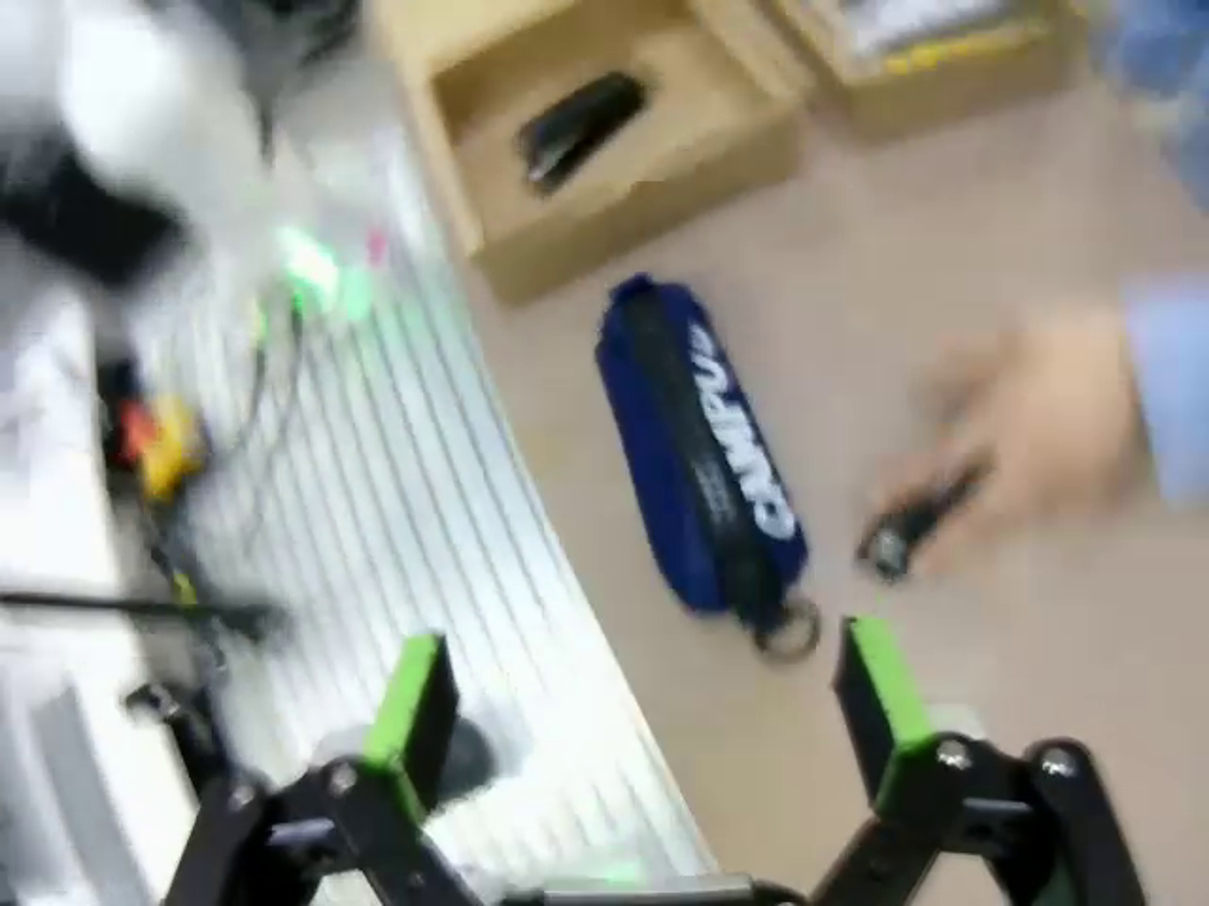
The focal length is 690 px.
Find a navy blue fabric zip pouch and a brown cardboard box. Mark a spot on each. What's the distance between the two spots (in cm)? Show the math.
Navy blue fabric zip pouch: pixel (724, 527), depth ~ 36.8 cm
Brown cardboard box: pixel (937, 83), depth ~ 40.0 cm
Offset across the image ~ 35.4 cm
Depth offset = 40.0 - 36.8 = 3.2 cm
Total distance = sqrt(offset across the image**2 + depth offset**2) = sqrt(35.4**2 + 3.2**2) = 35.5 cm
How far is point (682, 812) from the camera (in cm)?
53.6
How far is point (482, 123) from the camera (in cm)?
54.0
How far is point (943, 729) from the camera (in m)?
0.093
